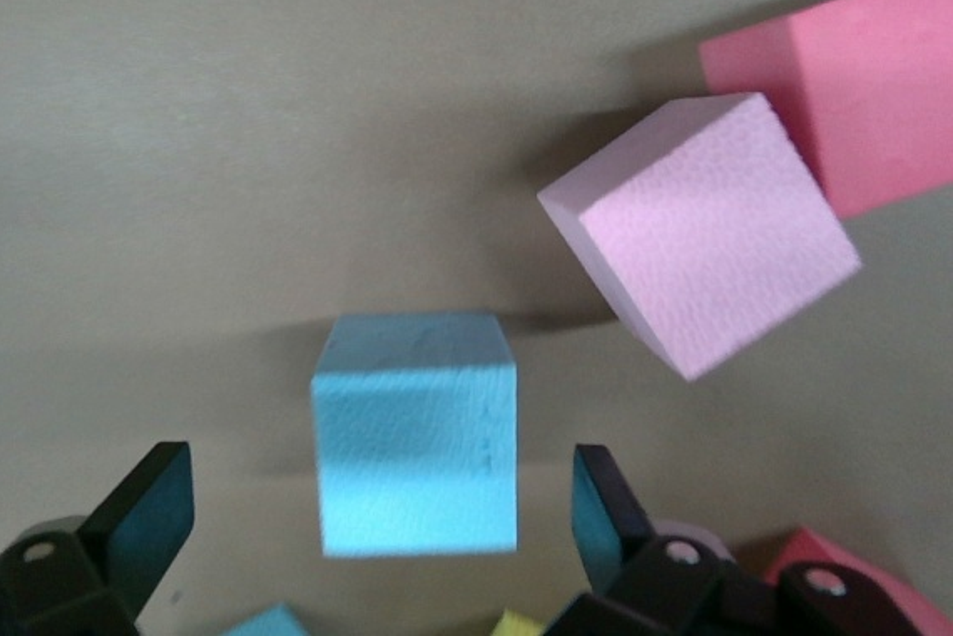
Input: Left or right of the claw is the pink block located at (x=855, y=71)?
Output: Right.
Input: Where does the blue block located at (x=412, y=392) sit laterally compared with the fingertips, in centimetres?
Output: Right: 0.7 centimeters.
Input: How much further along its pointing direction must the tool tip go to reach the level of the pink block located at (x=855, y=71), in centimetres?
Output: 2.2 centimeters.
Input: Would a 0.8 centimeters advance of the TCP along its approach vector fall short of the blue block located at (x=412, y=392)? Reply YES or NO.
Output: YES.
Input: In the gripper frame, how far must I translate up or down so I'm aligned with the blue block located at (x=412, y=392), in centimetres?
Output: Up: 1.8 centimeters.
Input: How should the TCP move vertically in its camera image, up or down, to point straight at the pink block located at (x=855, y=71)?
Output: Up.
